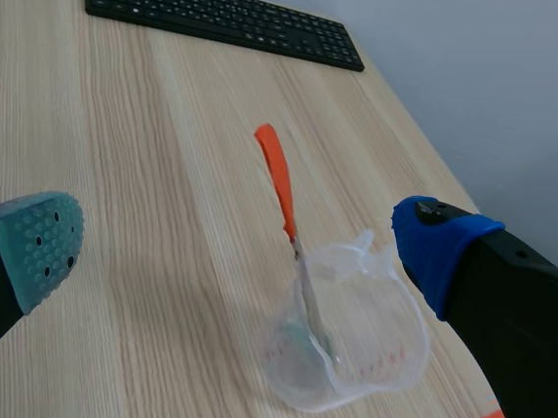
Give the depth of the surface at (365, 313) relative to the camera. approx. 27.9cm
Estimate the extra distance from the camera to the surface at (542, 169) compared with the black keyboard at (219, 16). approx. 25.5cm
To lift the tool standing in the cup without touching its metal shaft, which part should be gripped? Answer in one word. Handle
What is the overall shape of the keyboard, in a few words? A long, thin rectangle
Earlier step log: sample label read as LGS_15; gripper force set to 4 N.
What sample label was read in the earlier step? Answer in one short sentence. The sample label was LGS_15.
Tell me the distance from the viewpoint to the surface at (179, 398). approx. 24.0cm
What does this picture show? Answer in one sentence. A clear plastic measuring cup with an orange-handled tool in it stands on a light wood-grain surface between two gripper fingers, with a black keyboard behind.
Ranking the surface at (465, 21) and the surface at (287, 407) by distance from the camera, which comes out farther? the surface at (465, 21)
